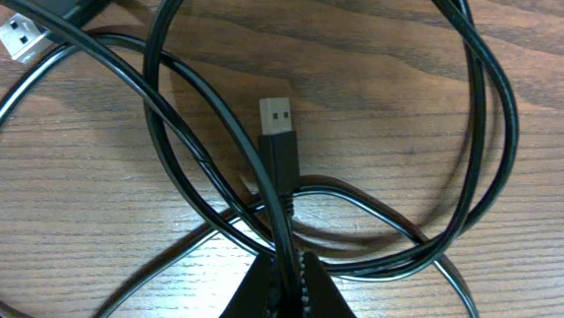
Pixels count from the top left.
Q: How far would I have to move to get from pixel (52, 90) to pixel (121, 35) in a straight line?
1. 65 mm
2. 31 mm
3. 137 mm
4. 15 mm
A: 2
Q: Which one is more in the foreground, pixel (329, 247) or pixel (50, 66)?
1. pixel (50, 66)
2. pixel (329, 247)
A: 1
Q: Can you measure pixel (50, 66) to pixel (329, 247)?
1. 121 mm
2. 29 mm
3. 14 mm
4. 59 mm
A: 1
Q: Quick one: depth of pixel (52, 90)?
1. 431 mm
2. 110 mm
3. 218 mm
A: 2
